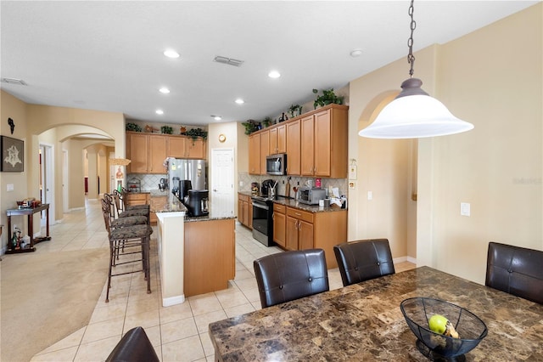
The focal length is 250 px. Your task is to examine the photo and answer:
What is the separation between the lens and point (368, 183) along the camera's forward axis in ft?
12.1

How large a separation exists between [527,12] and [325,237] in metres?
3.04

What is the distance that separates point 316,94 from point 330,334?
3.89 meters

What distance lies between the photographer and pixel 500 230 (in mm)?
2250

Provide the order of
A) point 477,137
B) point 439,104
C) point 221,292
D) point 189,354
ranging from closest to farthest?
point 439,104 → point 189,354 → point 477,137 → point 221,292

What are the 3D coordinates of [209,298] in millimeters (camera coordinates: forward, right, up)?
(2898, -713, -1343)

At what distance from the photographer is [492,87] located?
2283 mm

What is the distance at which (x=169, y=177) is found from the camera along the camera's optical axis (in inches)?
253

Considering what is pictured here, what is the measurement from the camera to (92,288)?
3.10m

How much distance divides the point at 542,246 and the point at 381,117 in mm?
1959

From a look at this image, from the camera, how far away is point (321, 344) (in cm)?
100

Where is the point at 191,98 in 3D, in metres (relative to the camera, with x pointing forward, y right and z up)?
(4.57, -1.44, 1.49)

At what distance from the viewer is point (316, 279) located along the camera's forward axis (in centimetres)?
160

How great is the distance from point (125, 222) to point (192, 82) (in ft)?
7.38

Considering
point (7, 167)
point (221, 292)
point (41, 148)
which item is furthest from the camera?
point (41, 148)

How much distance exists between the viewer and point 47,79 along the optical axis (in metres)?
3.67

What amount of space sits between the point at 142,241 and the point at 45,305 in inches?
42.6

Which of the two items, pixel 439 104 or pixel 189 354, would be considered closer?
pixel 439 104

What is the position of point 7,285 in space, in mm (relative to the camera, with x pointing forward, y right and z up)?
(3158, -3292, -1295)

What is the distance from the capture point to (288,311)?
1.25 m

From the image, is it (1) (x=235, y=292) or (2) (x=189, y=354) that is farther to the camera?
(1) (x=235, y=292)

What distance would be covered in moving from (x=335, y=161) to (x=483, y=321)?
2.83m

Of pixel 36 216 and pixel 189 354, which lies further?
pixel 36 216
